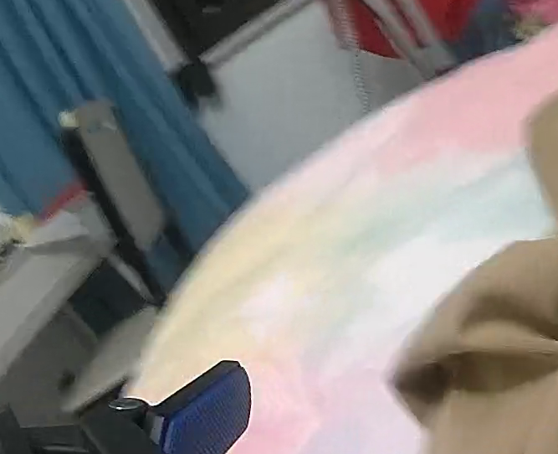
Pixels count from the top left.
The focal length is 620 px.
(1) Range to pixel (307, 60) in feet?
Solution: 5.5
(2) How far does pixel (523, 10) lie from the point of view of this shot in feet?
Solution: 4.0
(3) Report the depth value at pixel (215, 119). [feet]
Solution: 5.9
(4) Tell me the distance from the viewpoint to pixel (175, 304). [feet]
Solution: 2.0
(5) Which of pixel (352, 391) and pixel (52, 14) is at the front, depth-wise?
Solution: pixel (352, 391)
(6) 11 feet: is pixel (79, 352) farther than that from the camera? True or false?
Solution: false
